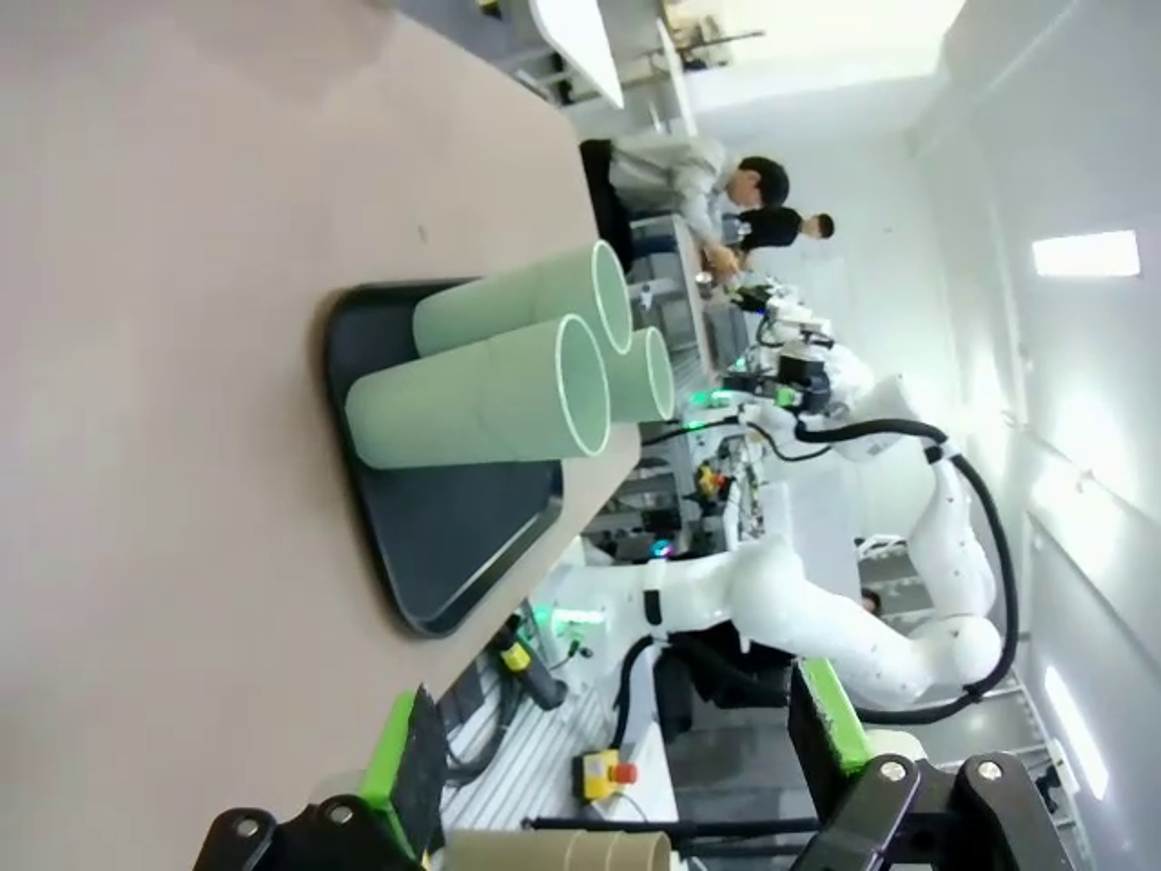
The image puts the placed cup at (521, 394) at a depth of thirty-six centimetres.
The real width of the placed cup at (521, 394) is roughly seven centimetres.
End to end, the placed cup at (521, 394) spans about seventeen centimetres.
